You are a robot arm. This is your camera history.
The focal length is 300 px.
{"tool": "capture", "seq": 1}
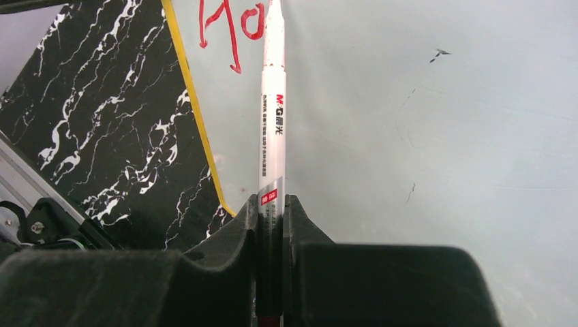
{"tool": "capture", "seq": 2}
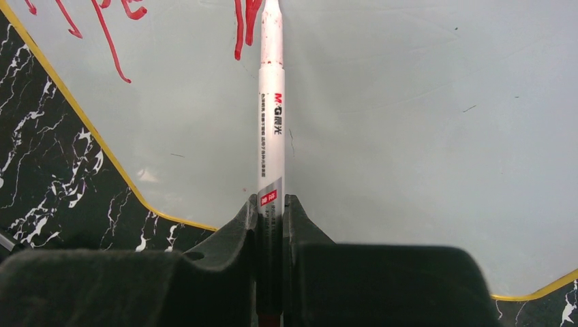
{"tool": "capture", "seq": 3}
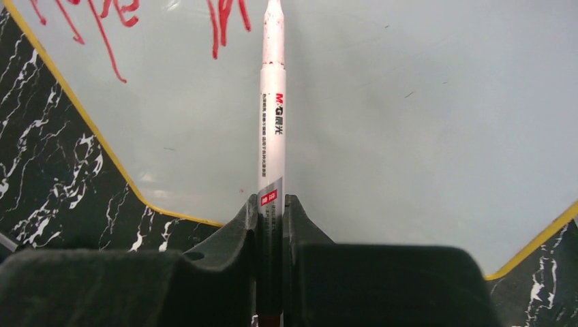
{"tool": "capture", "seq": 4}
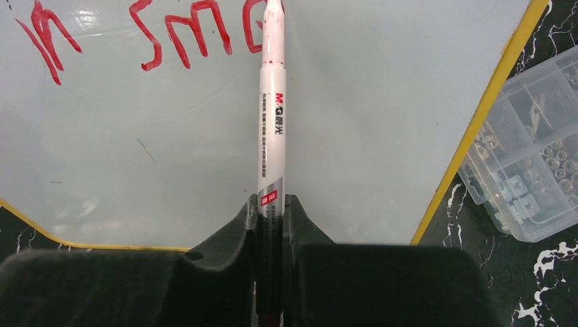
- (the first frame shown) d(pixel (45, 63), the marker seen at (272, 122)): 48.2 centimeters
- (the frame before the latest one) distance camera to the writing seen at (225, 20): 14.8 centimeters
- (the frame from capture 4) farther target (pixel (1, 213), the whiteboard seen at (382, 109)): pixel (1, 213)
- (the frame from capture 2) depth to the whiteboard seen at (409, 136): 14.6 centimeters
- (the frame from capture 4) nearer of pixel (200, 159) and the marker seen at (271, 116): the marker seen at (271, 116)
